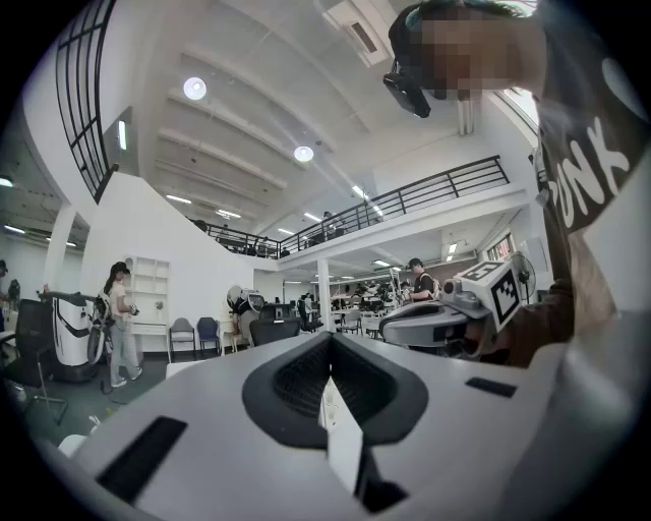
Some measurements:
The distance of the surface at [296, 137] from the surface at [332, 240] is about 3.2 m.
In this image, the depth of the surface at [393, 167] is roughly 3.9 m.
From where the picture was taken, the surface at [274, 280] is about 5.9 m away.
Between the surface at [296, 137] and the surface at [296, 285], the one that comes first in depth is the surface at [296, 137].
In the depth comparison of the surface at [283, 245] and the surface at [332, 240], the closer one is the surface at [332, 240].
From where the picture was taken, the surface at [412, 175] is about 3.5 m away.
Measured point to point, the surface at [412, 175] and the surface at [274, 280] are 5.9 m apart.
